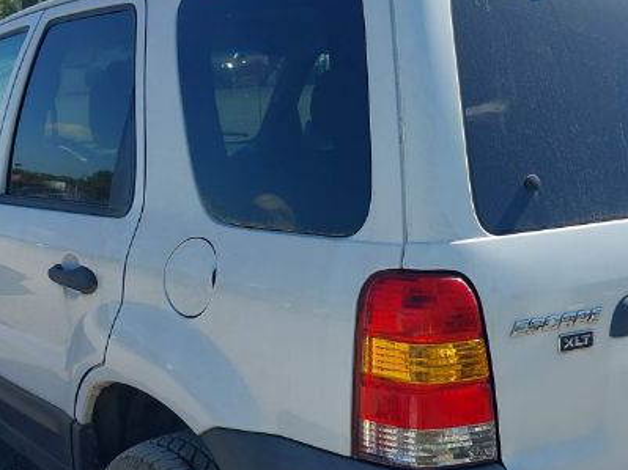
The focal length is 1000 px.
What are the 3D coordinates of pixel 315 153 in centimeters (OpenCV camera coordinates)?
(0, -18, 214)

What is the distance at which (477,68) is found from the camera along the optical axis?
2000mm

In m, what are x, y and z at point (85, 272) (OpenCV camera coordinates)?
(-0.61, 0.10, 2.71)

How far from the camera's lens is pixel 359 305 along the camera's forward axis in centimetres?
192

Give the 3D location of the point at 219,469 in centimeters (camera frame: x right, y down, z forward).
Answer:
(-21, 52, 222)

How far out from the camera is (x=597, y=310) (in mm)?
1962

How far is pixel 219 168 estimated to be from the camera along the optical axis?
239 cm

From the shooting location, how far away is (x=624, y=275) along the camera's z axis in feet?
6.55

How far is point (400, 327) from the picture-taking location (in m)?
1.87

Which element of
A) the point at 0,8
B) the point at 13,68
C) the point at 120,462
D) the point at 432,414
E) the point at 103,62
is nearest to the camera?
the point at 432,414

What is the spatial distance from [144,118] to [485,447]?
1.29 meters

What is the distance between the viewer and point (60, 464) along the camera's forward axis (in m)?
3.05

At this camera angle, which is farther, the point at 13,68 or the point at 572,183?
the point at 13,68

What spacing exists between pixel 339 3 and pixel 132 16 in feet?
2.88

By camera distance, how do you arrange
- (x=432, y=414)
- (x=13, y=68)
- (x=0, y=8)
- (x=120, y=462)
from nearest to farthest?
(x=432, y=414)
(x=120, y=462)
(x=13, y=68)
(x=0, y=8)

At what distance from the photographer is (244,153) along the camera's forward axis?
92.2 inches

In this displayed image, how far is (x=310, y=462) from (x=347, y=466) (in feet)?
0.29

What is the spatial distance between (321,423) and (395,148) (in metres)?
0.56

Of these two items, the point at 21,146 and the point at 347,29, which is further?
the point at 21,146

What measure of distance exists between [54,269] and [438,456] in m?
1.42

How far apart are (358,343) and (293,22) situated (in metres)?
0.80

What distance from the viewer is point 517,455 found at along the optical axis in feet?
6.25
